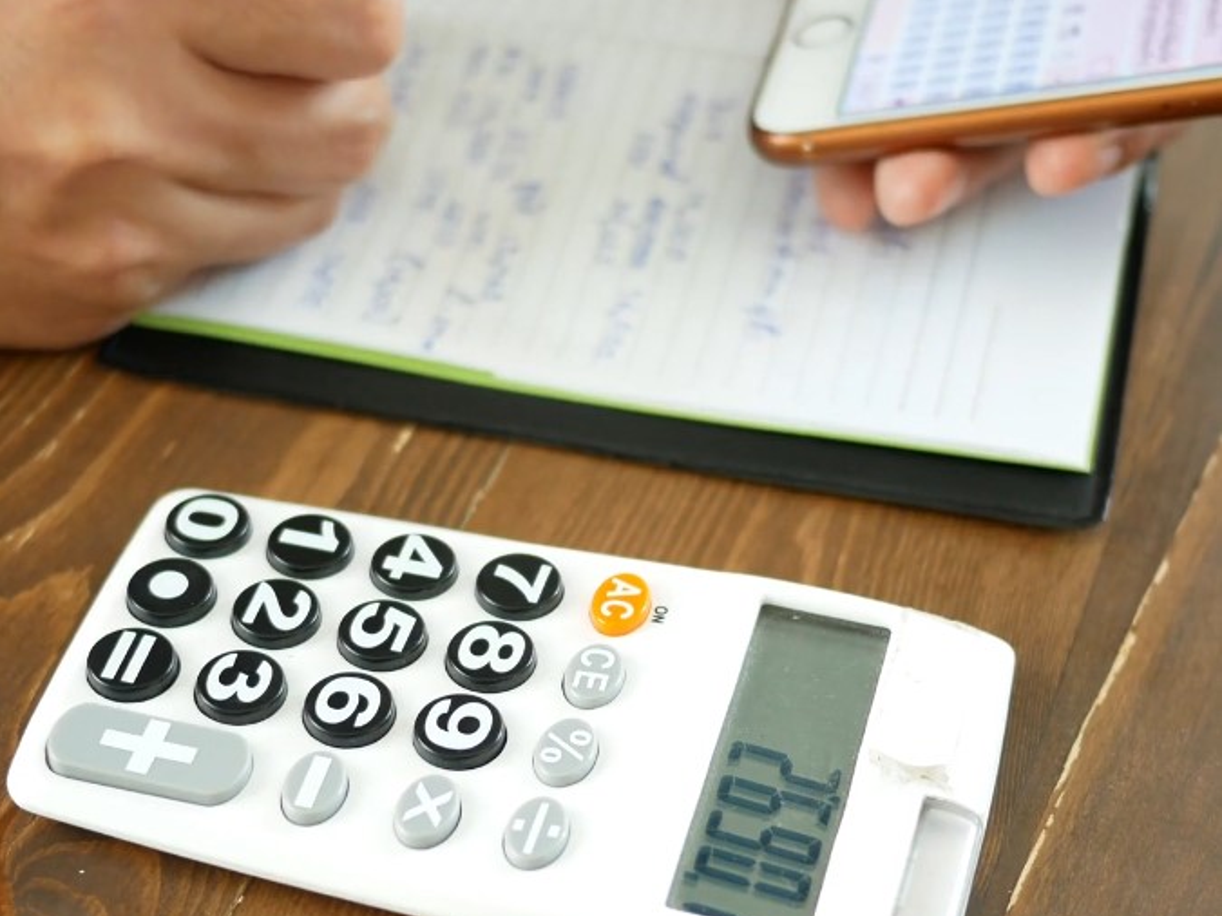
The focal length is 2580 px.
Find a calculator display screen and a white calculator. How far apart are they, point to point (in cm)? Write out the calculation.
Calculator display screen: pixel (781, 772), depth ≈ 31.4 cm
White calculator: pixel (538, 744), depth ≈ 31.9 cm
Offset across the image ≈ 2.9 cm
Depth offset = 31.9 − 31.4 = 0.5 cm
Total distance = √(offset across the image² + depth offset²) = √(2.9² + 0.5²) = 2.9 cm
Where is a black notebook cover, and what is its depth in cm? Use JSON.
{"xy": [674, 437], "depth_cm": 36.9}
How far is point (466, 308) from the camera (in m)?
0.40
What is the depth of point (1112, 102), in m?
0.37
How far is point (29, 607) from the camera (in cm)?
35.7
